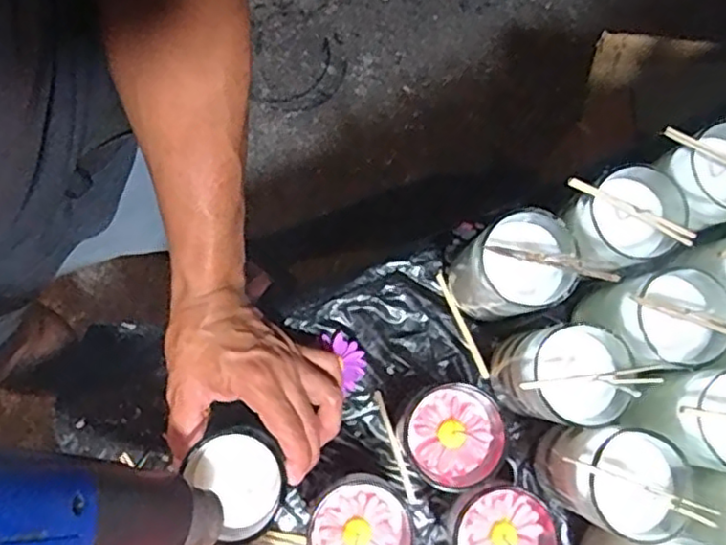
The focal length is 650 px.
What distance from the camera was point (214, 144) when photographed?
16.52 inches

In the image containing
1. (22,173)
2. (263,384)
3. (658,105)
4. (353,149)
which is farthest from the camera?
(353,149)

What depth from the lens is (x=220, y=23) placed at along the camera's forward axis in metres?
0.372

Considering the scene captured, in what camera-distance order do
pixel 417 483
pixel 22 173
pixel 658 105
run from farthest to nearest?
pixel 658 105
pixel 417 483
pixel 22 173

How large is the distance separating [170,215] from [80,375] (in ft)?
0.597

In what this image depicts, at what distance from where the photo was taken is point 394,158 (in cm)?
129.8

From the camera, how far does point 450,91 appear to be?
4.319ft

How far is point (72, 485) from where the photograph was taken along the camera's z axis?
325 millimetres

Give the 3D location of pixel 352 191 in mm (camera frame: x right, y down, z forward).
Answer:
(-21, -163, 1291)

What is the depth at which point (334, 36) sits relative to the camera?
1334 millimetres

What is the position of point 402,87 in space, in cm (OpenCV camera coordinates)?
(8.0, -37.9, 131.2)

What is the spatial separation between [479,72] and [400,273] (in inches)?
35.38

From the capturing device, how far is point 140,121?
1.366 ft

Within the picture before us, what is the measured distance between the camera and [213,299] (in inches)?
18.02

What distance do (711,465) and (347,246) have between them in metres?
0.877

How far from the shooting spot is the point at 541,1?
1366 millimetres

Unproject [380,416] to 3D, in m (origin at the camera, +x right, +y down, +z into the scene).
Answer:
(0.014, 0.115, 0.532)

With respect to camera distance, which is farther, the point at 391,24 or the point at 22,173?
the point at 391,24

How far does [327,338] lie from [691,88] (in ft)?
2.028

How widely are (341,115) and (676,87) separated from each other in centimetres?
66.4

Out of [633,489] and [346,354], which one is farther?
[346,354]

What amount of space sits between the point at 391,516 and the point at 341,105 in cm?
100.4

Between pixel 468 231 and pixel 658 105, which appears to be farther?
pixel 658 105
